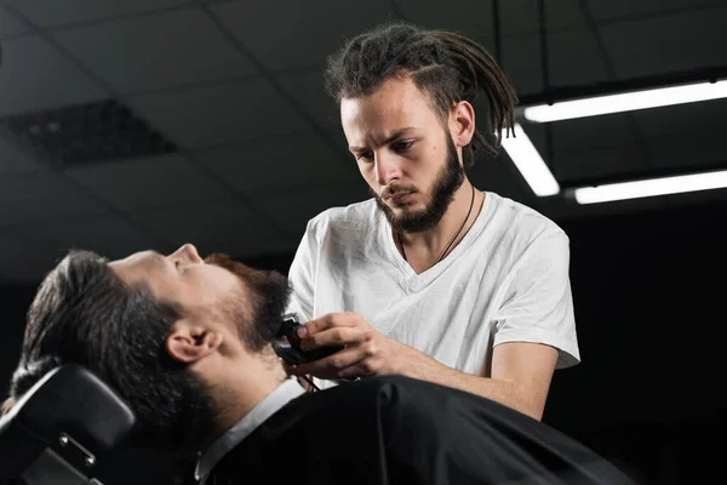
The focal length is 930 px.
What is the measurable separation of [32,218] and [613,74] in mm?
3514

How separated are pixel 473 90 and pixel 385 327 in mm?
611

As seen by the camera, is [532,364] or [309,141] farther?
[309,141]

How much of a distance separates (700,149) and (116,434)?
4411 mm

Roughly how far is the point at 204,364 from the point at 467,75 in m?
1.10

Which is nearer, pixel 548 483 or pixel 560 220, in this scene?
pixel 548 483

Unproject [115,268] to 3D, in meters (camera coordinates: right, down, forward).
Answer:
(-0.39, 0.04, 1.44)

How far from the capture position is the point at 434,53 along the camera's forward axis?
2.12 meters

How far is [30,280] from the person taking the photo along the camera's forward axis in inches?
251

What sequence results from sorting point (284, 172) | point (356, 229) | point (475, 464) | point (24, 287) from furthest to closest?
point (24, 287) → point (284, 172) → point (356, 229) → point (475, 464)

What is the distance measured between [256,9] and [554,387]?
2.69 meters

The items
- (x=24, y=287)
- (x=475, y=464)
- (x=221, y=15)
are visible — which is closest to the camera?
(x=475, y=464)

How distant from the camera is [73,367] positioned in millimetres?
1085

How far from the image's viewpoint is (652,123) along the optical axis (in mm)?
4711

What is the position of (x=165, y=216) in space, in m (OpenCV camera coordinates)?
(-1.21, -0.16, 5.68)

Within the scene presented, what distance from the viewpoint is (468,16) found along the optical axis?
13.5 ft

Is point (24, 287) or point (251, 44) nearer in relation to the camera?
point (251, 44)

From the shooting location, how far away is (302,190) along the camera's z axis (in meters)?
5.54

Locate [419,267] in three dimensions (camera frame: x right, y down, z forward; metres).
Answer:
(0.13, 0.06, 2.08)

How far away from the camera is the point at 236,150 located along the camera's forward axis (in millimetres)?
5074

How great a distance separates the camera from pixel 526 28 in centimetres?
418

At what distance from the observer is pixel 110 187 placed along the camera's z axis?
5.38m

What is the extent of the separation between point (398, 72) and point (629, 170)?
126 inches
